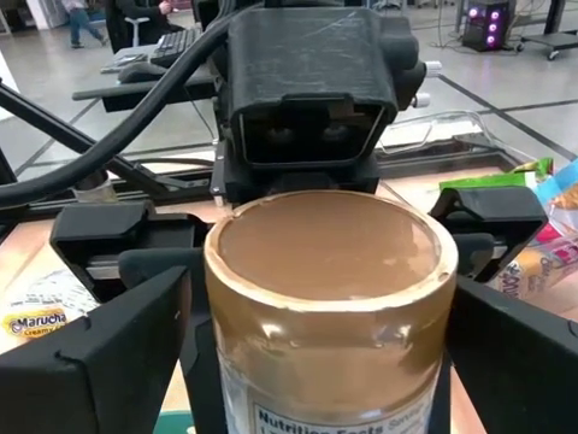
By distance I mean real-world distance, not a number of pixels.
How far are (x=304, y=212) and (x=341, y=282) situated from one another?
29 mm

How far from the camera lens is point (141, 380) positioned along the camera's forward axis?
76 mm

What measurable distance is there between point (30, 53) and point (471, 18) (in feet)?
18.32

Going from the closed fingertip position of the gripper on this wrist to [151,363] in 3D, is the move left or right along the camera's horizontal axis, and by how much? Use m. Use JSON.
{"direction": "left", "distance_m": 0.036}

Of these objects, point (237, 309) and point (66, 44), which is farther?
point (66, 44)

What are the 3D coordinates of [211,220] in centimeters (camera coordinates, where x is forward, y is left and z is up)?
(53.8, 10.8, -0.4)

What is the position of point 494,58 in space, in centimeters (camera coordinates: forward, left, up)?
(445.3, -230.7, 178.1)

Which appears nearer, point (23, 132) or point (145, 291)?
point (145, 291)

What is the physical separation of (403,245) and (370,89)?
44 mm

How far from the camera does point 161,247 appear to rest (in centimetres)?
13.7

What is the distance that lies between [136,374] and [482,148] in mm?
641

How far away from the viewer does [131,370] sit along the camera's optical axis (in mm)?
72

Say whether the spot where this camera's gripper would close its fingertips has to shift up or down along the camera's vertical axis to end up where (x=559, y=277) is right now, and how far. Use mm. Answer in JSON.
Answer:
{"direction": "down", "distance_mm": 30}

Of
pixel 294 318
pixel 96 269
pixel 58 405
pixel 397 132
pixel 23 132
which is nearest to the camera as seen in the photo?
pixel 58 405

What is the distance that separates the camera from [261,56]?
112mm

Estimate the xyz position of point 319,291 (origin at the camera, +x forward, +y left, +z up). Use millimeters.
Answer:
(88, -7, -17)

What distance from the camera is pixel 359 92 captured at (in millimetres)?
109

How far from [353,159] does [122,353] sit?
108 millimetres

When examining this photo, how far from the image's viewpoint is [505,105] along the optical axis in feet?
10.66

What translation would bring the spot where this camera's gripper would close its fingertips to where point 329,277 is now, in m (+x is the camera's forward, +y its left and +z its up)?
(-0.017, -0.002, 0.005)

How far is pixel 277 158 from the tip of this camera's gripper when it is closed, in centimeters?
5.4

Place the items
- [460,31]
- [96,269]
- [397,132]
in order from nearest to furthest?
[96,269], [397,132], [460,31]

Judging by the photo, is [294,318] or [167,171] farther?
[167,171]

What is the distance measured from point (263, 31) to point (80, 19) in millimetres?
6000

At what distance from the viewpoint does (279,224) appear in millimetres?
109

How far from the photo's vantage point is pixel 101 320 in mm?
71

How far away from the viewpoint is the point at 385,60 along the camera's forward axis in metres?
0.12
